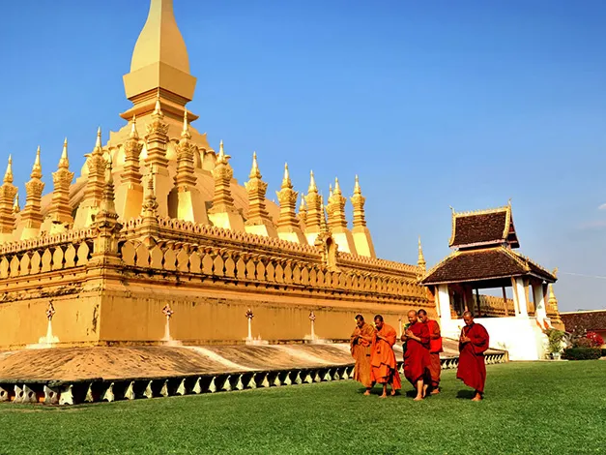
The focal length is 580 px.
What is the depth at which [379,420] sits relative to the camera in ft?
21.8

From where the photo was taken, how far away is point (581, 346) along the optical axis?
2432cm

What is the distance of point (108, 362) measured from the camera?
990 cm

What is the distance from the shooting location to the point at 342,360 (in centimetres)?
1462

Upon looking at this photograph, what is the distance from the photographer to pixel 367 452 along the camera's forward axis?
481 cm

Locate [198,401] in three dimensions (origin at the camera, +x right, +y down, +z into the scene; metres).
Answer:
(-1.62, 2.69, 8.89)

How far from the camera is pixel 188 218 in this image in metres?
20.1

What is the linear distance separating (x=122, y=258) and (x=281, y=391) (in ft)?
15.4

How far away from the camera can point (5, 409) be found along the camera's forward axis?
779 cm

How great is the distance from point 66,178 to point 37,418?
54.5 ft

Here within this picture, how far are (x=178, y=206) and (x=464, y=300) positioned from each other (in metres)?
14.0

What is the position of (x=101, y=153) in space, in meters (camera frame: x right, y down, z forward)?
(-7.60, -2.79, 21.52)

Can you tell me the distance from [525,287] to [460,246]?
3337 mm

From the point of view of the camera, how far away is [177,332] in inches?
522

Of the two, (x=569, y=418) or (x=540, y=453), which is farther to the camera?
(x=569, y=418)

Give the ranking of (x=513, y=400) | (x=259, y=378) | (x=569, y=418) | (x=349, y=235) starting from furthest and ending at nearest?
(x=349, y=235)
(x=259, y=378)
(x=513, y=400)
(x=569, y=418)

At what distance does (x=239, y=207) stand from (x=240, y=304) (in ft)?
35.4

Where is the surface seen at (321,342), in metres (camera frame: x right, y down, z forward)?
(0.56, 3.55, 17.94)

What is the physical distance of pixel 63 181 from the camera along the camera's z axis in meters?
21.7

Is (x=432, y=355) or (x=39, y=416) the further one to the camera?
(x=432, y=355)

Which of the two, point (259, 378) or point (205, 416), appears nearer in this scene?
point (205, 416)

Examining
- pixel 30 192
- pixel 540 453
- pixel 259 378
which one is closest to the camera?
pixel 540 453

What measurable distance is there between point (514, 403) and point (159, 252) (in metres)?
8.69
